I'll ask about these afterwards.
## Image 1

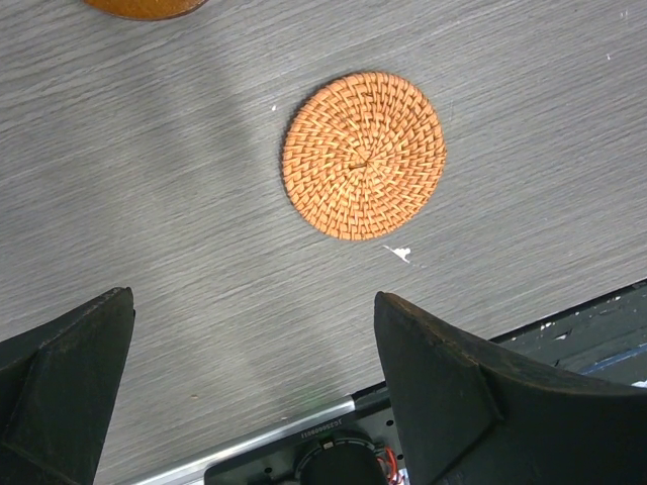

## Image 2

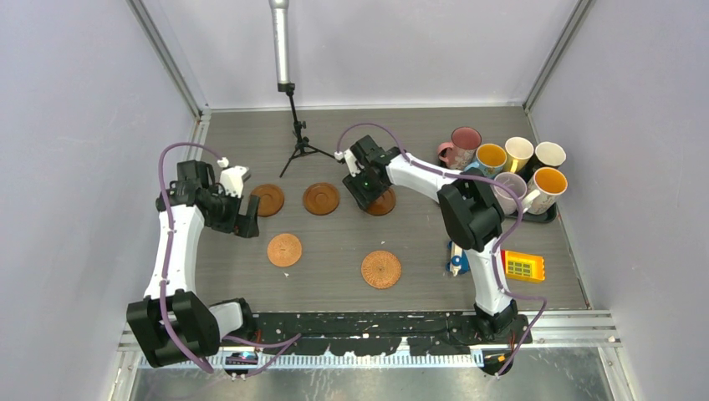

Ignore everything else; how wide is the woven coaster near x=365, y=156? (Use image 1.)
9.7cm

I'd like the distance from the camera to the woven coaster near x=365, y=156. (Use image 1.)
25.6cm

